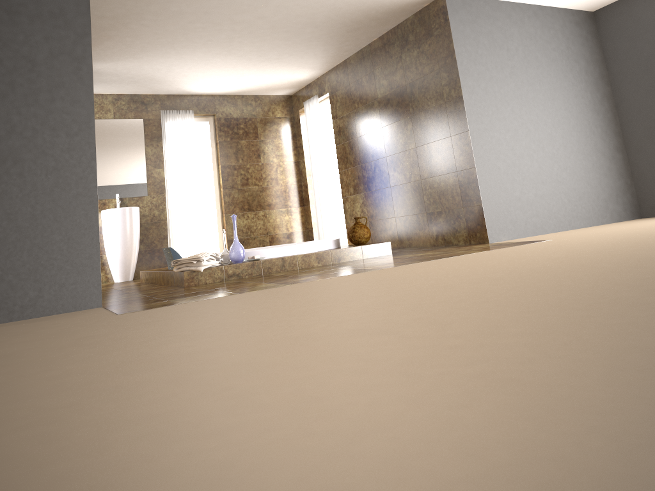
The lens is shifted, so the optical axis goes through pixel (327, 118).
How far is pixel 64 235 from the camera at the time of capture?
11.5ft

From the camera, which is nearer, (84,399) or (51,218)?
(84,399)

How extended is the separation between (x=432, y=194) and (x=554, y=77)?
1.90m

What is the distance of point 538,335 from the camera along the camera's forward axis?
4.10 feet

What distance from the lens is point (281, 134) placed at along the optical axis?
28.3 feet

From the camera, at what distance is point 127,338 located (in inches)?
79.4

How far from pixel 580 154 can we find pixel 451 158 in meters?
1.56

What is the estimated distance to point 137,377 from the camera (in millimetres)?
1346

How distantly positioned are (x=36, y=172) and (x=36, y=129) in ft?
0.93

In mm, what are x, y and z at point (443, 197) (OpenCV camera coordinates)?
(1191, 816, 5671)

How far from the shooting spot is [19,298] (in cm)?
333

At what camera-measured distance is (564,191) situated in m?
5.75

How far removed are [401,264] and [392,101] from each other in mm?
2824

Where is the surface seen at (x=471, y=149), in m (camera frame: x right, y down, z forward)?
(1.38, 0.30, 5.30)

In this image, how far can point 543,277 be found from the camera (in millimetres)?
2236

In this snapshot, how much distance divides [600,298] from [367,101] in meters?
5.35

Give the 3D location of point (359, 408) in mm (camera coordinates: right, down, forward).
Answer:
(53, 474, 903)

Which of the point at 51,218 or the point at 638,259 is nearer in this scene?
the point at 638,259

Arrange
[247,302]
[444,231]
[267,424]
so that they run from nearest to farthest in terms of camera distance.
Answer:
1. [267,424]
2. [247,302]
3. [444,231]

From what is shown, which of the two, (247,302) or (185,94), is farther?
(185,94)

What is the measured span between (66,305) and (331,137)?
550 cm

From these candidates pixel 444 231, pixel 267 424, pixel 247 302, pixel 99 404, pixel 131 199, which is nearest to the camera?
pixel 267 424

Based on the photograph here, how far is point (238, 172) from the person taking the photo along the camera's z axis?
26.8ft
